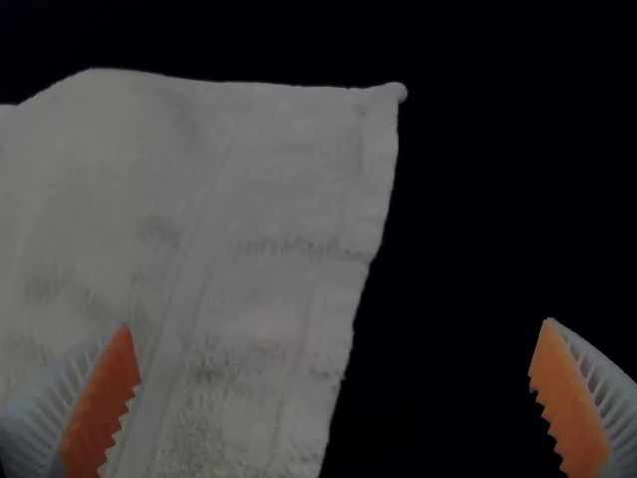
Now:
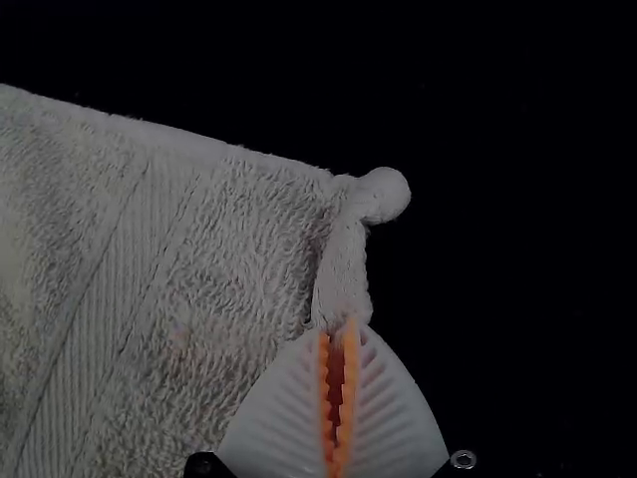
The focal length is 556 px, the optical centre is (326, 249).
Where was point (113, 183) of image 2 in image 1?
[229, 113]
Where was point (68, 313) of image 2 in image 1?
[212, 177]
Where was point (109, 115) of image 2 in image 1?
[217, 83]
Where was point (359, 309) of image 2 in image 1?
[366, 143]
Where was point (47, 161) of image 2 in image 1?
[184, 109]
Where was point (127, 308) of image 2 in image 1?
[247, 167]
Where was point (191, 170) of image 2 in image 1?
[273, 100]
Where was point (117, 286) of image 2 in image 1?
[240, 158]
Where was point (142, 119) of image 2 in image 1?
[238, 82]
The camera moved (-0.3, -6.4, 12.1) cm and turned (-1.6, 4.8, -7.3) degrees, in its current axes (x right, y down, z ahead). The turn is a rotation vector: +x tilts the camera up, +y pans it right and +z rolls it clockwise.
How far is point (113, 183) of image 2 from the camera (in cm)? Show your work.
In image 1: (229, 113)
Lens distortion: too large to triangulate
Estimated depth ≈ 13.8 cm
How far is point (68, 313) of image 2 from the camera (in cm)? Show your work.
In image 1: (212, 177)
Lens distortion: too large to triangulate
Estimated depth ≈ 12.4 cm
